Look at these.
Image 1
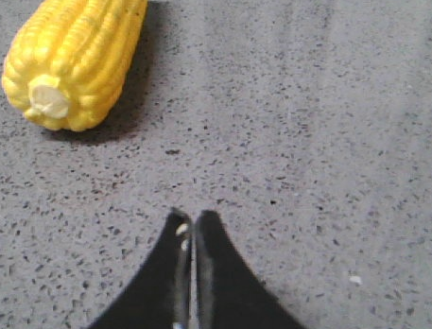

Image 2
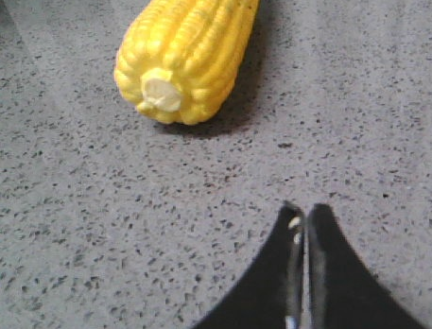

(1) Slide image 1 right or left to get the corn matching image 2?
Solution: right
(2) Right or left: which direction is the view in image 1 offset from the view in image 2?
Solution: right
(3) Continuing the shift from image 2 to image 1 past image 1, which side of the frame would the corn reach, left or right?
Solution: left
